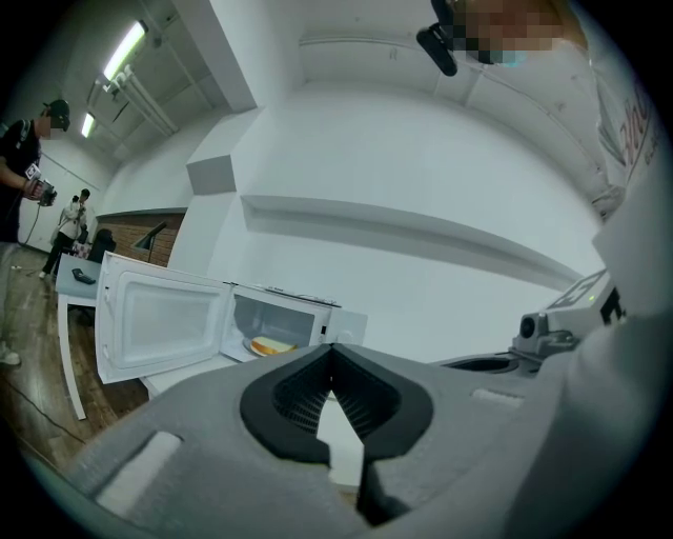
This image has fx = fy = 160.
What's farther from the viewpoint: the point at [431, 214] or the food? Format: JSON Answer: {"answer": "point at [431, 214]"}
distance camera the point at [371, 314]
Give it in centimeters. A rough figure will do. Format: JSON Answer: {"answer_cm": 75}
